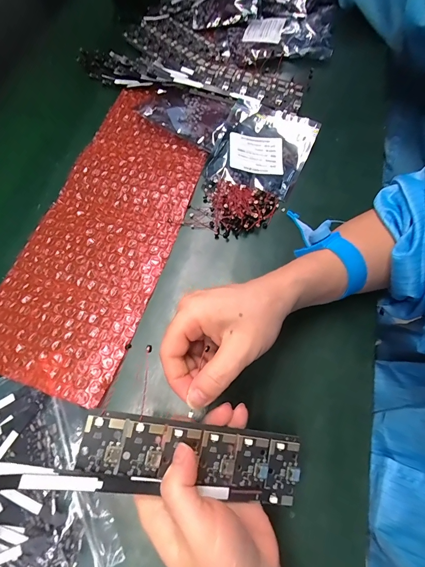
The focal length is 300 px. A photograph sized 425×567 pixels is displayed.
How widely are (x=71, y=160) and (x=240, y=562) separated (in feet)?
1.24

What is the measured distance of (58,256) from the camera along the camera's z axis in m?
0.29

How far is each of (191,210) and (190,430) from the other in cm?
21.4

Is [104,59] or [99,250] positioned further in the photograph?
[104,59]

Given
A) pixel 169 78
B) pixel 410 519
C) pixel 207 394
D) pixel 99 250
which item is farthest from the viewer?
pixel 169 78

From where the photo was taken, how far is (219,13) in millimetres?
424

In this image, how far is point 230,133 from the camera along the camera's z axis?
1.095ft

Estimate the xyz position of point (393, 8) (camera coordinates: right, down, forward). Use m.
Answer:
(0.226, -0.344, 0.375)

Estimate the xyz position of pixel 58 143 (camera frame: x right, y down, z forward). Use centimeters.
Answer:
(-18.5, -16.8, 35.9)

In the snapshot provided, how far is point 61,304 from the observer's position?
10.74 inches

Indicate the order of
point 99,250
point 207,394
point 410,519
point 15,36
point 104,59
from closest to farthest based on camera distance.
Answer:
point 207,394 → point 410,519 → point 99,250 → point 104,59 → point 15,36

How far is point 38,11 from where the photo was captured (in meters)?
1.05

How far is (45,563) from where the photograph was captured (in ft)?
0.64

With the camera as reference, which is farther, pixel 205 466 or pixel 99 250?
pixel 99 250

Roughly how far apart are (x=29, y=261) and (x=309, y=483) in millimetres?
311

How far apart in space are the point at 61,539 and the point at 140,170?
32.3 centimetres

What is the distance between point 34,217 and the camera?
31.8 centimetres

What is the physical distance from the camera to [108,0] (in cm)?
44.0

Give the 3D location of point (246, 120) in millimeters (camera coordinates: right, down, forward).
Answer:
(40, -188, 346)

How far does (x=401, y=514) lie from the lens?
0.22 meters

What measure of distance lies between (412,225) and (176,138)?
0.860 feet

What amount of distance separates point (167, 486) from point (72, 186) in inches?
11.90
